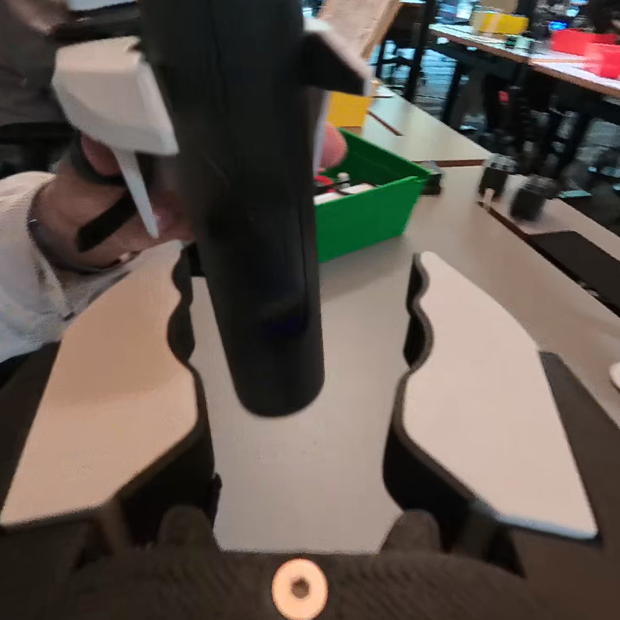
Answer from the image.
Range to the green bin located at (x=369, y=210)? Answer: Approximately 588 millimetres
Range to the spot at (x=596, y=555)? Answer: Approximately 62 millimetres
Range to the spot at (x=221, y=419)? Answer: Approximately 408 millimetres
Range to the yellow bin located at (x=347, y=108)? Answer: Approximately 1013 millimetres
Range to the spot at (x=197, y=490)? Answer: Approximately 79 millimetres
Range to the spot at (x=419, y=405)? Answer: Approximately 81 millimetres
